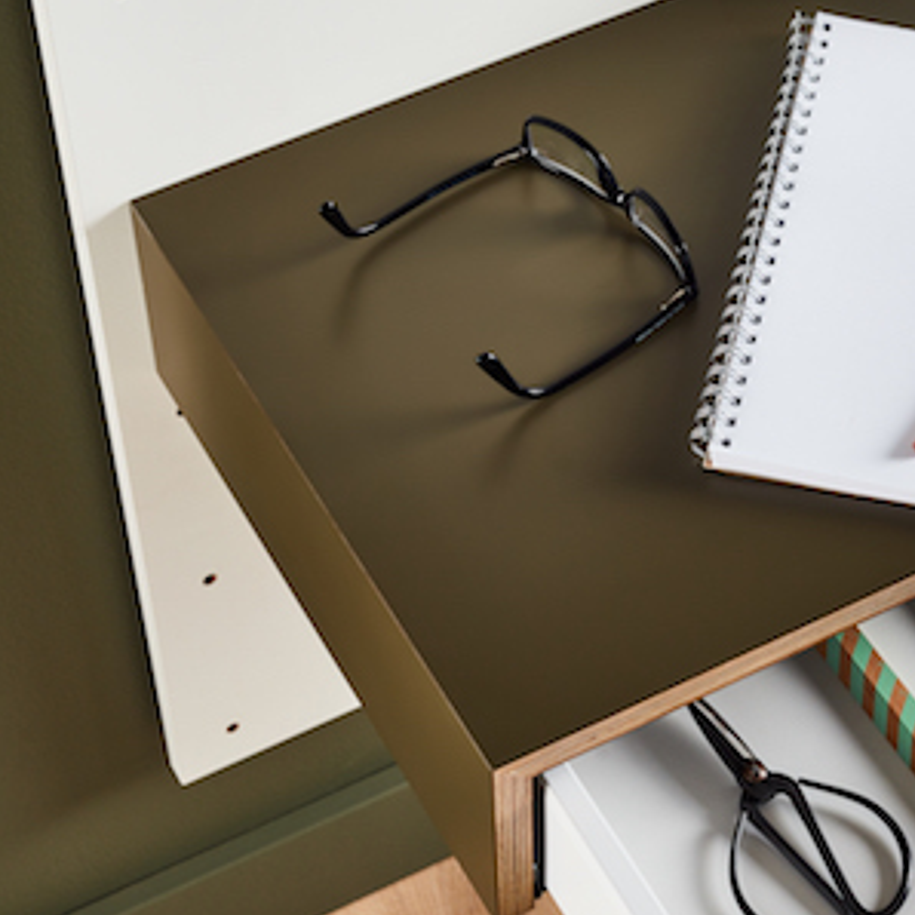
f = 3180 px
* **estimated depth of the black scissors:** 1.39 m.
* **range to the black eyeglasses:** 1.47 m.
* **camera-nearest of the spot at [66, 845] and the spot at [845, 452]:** The spot at [845, 452].
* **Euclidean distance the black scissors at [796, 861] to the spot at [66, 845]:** 0.58 m.
